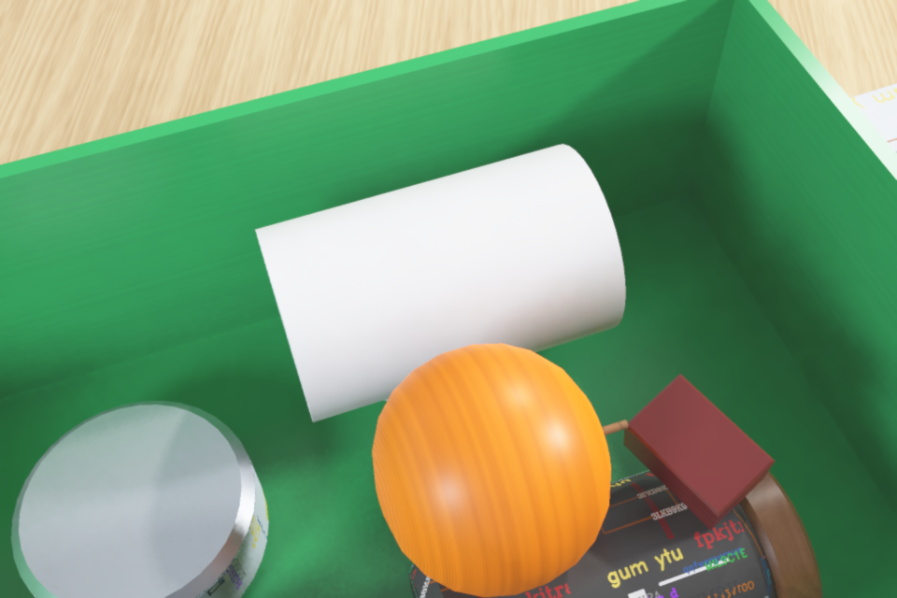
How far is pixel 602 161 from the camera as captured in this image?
0.432 m

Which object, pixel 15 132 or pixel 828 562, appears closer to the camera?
pixel 828 562

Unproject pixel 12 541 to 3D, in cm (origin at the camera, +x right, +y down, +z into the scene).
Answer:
(-15.0, 8.4, 35.1)

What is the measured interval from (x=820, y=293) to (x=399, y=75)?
0.178 m

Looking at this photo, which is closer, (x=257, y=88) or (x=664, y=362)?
(x=664, y=362)

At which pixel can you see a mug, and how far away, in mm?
(444,274), 326 mm

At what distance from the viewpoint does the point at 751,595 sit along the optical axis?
11.90 inches

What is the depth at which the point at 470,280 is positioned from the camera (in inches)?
12.89

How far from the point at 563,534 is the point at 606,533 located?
5.2cm

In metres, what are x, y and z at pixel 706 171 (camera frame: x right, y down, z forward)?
(0.114, -0.056, 0.447)

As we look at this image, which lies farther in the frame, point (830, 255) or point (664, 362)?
point (664, 362)

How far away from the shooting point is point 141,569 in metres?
0.340

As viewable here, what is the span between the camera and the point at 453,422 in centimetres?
25.9

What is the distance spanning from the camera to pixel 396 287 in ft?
1.061

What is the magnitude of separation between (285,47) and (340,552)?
0.290 meters

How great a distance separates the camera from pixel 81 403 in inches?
16.48

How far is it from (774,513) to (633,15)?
183 mm

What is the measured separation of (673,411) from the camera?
11.75 inches
